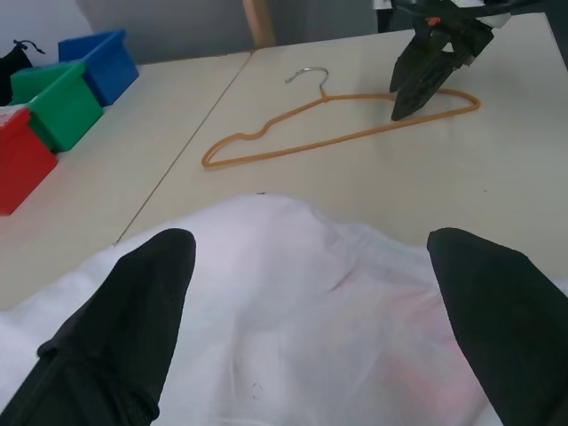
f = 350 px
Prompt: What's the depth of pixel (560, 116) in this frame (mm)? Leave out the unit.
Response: 298

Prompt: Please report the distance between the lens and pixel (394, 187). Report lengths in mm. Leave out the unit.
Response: 293

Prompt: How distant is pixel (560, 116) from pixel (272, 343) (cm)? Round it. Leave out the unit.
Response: 31

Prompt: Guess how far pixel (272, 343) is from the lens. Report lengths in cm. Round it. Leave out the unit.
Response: 19

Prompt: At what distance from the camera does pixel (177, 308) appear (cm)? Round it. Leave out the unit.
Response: 9

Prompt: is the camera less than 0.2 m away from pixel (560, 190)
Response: no

